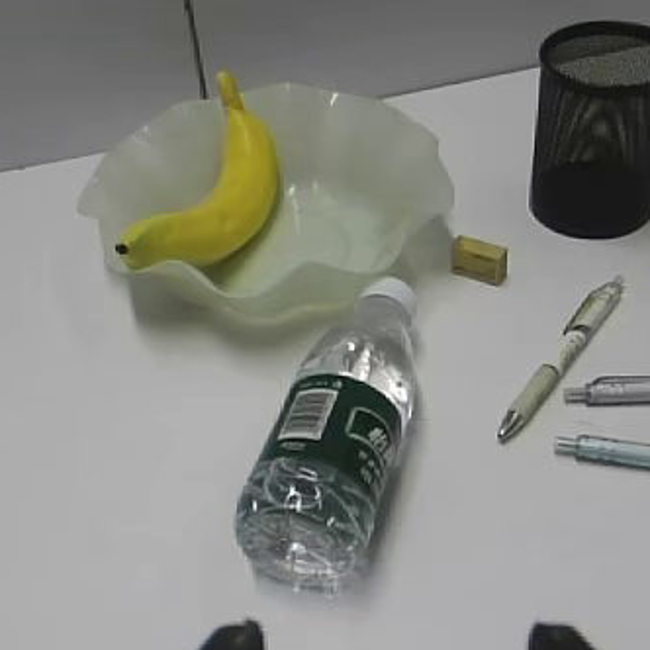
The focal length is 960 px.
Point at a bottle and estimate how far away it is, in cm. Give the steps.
Pixel: (324, 468)
Edges: (280, 411), (400, 452)
Span in pixels = √((400 - 280)² + (452 - 411)²) = 127 px
Real span ≈ 5.8 cm
Depth = focal length × real span / span in pixels = 960 × 5.8 / 127 = 43.8 cm
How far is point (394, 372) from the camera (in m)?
0.463
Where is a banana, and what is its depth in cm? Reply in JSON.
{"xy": [206, 233], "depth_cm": 55.2}
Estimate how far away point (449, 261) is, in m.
0.589
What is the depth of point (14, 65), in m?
0.638
